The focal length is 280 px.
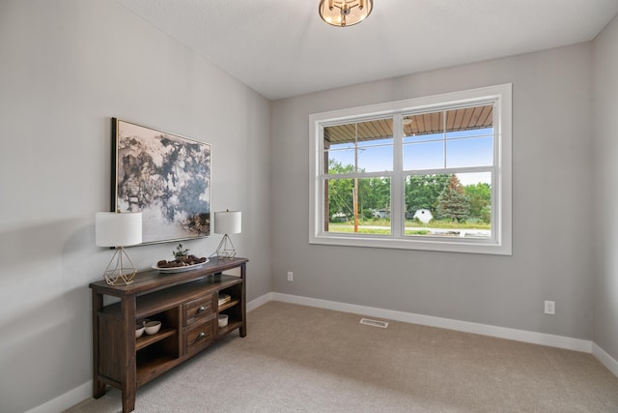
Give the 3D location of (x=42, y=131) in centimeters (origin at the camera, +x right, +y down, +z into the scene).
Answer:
(-161, -45, 167)

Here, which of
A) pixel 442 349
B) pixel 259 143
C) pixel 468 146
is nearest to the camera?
pixel 442 349

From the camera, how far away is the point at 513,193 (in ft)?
8.95

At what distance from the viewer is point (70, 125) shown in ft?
5.90

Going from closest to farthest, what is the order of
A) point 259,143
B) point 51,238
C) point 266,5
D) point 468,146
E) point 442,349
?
point 51,238 → point 266,5 → point 442,349 → point 468,146 → point 259,143

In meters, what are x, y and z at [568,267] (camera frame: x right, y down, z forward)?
(2.38, 0.56, 2.55)

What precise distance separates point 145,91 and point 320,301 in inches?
116

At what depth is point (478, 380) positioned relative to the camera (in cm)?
206

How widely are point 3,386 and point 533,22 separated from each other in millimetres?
4321

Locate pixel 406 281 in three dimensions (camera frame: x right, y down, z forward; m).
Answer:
(1.11, 0.86, 3.16)

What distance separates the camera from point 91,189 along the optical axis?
1906 millimetres

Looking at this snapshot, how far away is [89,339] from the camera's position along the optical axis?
188cm

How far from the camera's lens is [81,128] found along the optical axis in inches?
73.0

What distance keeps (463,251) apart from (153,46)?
3488 millimetres

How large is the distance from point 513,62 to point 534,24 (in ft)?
1.64

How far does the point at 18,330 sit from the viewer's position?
5.15ft

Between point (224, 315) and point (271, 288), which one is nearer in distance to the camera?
point (224, 315)

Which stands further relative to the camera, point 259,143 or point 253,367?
point 259,143

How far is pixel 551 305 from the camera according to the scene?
2.60 metres

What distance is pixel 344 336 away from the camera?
278 cm

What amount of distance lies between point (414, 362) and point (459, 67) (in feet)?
9.64

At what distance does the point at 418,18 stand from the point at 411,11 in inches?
4.9

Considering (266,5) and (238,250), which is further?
(238,250)
